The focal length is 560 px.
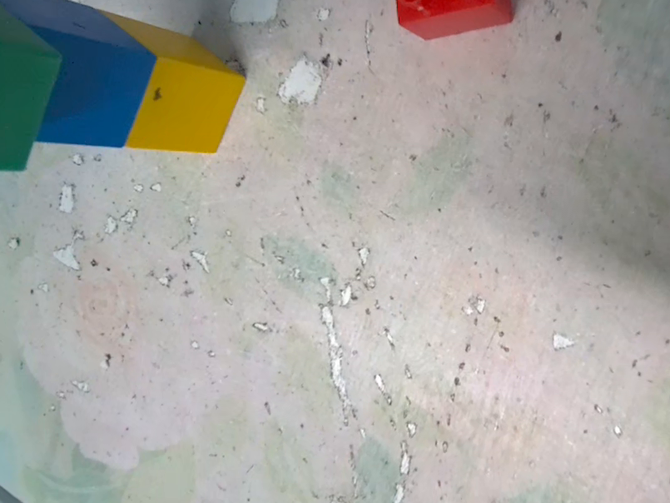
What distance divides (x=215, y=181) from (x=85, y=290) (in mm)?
88

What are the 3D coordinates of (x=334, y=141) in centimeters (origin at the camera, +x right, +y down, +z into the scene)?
(0.2, -3.7, 21.2)

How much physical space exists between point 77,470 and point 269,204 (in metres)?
0.160

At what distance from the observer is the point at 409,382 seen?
0.668 feet

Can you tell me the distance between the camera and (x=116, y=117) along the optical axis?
20.1 centimetres

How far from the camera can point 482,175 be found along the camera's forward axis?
0.181 m

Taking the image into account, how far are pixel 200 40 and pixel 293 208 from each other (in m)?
0.074

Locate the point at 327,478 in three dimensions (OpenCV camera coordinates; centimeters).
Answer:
(0.0, 8.1, 22.8)

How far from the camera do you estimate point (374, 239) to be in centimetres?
20.6

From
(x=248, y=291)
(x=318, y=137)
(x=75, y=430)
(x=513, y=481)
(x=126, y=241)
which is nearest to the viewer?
(x=513, y=481)

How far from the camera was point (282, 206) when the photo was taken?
227 mm

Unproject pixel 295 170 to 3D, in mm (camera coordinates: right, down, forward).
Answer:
(-12, -28, 222)

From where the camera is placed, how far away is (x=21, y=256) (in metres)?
0.312

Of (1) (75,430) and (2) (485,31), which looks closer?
(2) (485,31)

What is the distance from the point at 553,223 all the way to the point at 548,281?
17mm

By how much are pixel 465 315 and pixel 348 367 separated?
0.169ft

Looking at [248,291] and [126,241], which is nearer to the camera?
[248,291]

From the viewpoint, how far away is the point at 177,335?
26.3 centimetres

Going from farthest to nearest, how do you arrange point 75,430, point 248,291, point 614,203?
point 75,430 → point 248,291 → point 614,203

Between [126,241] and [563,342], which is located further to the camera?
[126,241]

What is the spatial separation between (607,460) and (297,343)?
4.73 inches

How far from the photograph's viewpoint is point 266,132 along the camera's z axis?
228 millimetres

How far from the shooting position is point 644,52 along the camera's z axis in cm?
14.8
